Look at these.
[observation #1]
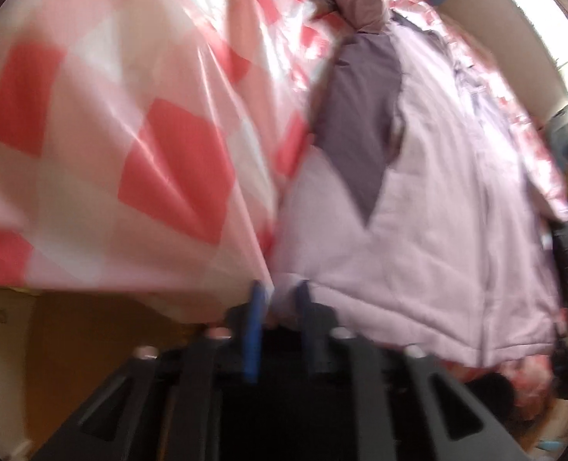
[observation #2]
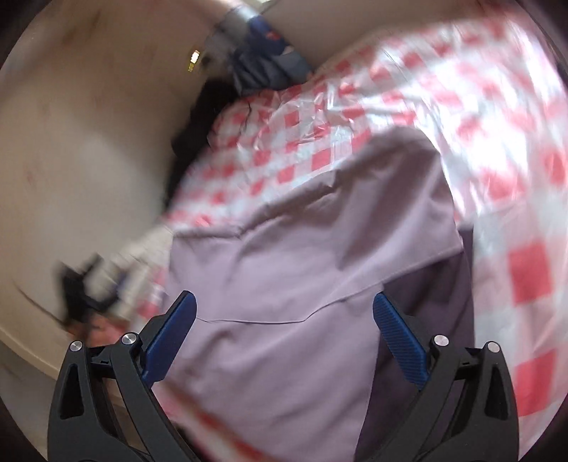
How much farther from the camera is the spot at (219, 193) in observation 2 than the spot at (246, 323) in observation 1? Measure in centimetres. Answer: 67.5 cm
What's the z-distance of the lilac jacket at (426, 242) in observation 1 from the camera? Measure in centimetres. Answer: 19.0 cm
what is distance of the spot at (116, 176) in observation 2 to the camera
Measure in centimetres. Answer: 77.1 cm
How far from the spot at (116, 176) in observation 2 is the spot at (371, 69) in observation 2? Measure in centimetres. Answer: 110.9 cm
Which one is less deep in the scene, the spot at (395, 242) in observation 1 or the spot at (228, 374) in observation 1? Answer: The spot at (228, 374) in observation 1
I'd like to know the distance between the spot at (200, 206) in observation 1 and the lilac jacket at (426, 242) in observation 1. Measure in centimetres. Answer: 18.9 cm
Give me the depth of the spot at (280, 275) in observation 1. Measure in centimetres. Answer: 14.5 cm
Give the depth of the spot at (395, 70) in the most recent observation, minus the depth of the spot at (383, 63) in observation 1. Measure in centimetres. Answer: 17.7 cm
